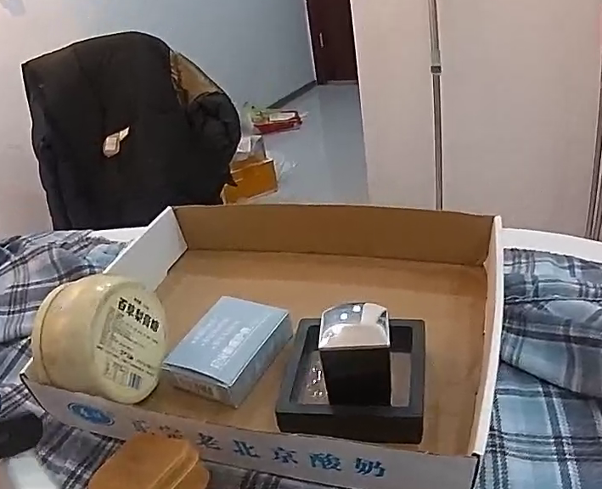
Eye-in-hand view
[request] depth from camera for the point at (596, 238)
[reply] About 52.5 in from the camera.
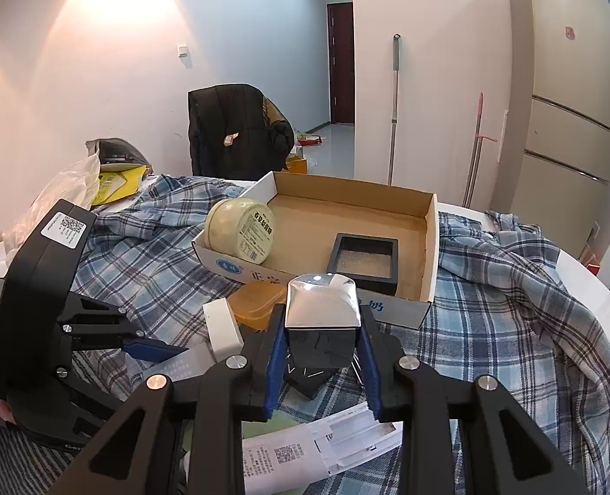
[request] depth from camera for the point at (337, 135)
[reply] About 137.9 in from the camera.
